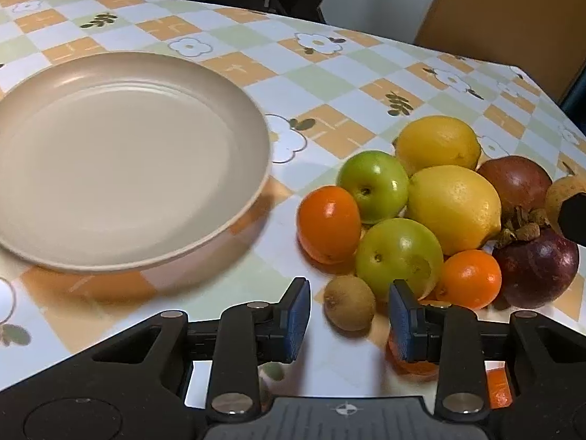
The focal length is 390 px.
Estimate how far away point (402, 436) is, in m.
0.052
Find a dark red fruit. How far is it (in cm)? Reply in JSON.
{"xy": [515, 175], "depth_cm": 25.6}
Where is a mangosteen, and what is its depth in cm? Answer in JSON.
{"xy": [535, 264], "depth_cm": 20.9}
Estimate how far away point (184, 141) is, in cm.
23.9
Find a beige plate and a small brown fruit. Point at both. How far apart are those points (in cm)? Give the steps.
Beige plate: at (119, 159), depth ≈ 21.0 cm
Small brown fruit: at (350, 304), depth ≈ 18.0 cm
Gap across the image ≈ 15.9 cm
Depth gap = 21.0 − 18.0 = 3.0 cm
Total distance = √(gap across the image² + depth gap²) = √(15.9² + 3.0²) = 16.2 cm
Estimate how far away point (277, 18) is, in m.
0.458
